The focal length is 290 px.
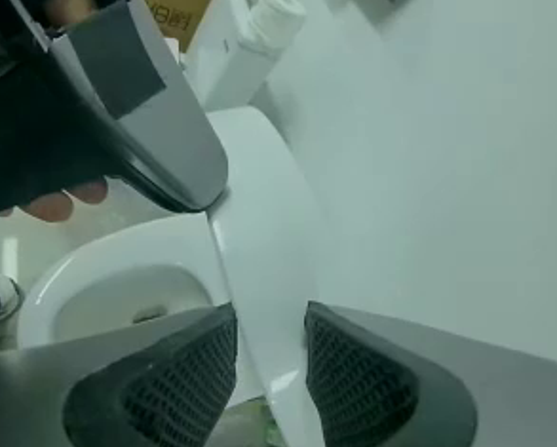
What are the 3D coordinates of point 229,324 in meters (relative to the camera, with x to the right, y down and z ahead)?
(-0.019, 0.039, 0.111)

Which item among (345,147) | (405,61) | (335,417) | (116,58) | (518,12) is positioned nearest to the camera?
(116,58)

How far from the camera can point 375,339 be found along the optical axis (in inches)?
3.46

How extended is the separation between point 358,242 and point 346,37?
21.34 inches

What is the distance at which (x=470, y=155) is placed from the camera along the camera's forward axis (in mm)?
466

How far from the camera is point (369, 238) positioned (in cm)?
65.7

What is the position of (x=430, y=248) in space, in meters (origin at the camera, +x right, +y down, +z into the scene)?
(0.301, 0.056, 0.544)

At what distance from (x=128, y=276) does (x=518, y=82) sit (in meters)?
0.811

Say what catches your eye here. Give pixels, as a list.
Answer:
- lid (265, 244)

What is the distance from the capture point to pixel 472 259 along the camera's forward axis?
47.9 centimetres

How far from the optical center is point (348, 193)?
0.701m

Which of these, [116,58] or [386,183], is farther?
[386,183]

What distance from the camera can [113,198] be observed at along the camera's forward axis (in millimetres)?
962

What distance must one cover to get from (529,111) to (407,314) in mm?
454

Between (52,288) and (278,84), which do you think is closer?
(52,288)

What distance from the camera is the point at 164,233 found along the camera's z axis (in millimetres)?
556

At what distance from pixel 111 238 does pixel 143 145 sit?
1.704ft

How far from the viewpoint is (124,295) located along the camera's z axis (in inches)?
23.82
